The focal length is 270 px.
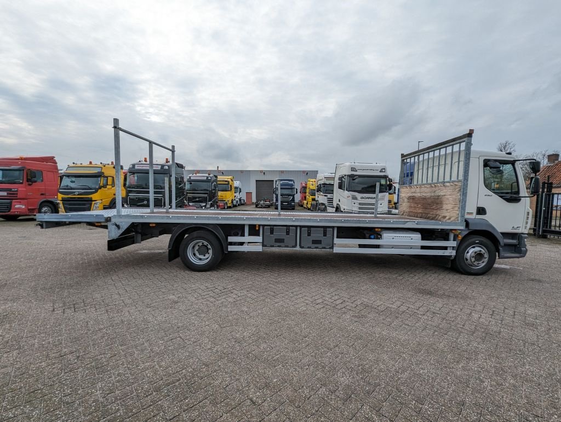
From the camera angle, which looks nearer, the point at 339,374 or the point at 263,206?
the point at 339,374

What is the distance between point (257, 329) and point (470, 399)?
7.15 feet

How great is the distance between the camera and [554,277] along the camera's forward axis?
6.05 metres

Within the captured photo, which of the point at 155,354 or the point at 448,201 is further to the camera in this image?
the point at 448,201

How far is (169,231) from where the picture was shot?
5.91 m

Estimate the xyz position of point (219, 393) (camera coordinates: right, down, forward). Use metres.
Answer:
(-0.51, 1.55, 2.32)

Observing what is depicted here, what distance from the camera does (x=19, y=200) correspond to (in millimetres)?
13289

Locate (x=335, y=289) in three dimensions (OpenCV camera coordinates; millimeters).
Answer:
(963, 1394, 4855)

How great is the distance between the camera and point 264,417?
82.6 inches

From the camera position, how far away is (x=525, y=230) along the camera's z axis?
5809mm

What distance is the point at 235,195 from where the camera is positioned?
29.3 metres

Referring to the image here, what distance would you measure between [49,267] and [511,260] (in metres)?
11.7

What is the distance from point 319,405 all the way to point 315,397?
10 centimetres

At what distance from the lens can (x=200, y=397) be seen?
2270 mm

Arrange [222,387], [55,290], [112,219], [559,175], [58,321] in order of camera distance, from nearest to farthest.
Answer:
[222,387], [58,321], [55,290], [112,219], [559,175]

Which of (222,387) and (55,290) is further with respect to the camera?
(55,290)

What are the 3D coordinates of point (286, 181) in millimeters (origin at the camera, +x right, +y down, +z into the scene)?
(519, -2622, 24812)

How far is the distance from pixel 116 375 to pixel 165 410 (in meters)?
0.73

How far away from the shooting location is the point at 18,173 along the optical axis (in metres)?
13.3

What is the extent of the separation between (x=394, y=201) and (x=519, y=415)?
2052 cm

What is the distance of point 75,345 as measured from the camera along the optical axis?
117 inches

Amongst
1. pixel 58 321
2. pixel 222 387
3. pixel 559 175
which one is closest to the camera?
pixel 222 387

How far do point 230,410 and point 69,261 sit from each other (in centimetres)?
642
